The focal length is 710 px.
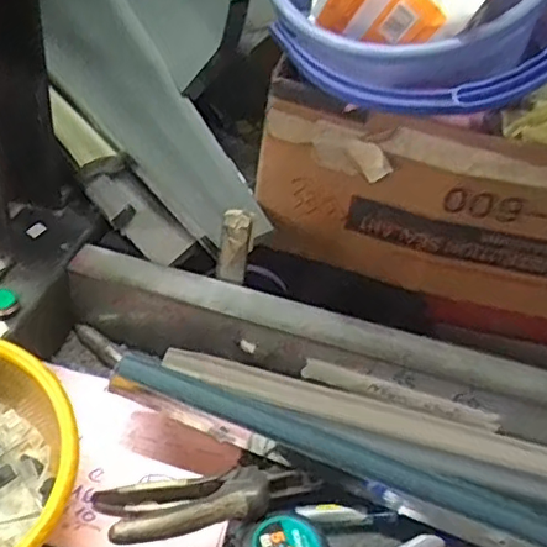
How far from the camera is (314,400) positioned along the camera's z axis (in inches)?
23.12

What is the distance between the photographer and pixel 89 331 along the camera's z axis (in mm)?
639

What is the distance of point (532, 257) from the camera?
0.61m

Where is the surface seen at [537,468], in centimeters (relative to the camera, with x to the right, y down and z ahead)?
(20.0, 15.3, 57.4)

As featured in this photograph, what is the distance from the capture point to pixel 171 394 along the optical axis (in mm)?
527

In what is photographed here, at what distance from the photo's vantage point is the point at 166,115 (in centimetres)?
65.6

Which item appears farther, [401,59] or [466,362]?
[466,362]

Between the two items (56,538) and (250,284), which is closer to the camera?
(56,538)

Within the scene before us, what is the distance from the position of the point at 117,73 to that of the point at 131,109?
39mm

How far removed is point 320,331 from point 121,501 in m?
0.21

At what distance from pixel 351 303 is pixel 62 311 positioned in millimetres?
270

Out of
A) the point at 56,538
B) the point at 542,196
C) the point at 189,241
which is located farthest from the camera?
the point at 189,241

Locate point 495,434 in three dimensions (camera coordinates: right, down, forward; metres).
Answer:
(0.173, 0.129, 0.587)

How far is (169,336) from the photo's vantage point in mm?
621

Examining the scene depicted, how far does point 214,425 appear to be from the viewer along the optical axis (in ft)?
1.74

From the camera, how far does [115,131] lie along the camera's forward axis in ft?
2.10

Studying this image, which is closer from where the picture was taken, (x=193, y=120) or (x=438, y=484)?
(x=438, y=484)

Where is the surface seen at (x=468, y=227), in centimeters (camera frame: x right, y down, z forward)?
(14.9, -3.4, 59.6)

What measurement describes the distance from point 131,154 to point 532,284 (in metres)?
0.36

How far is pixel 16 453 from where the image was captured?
20.62 inches

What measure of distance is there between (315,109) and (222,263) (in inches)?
5.78

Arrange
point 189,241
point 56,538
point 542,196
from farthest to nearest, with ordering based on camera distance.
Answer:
point 189,241 → point 542,196 → point 56,538

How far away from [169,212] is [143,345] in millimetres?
121
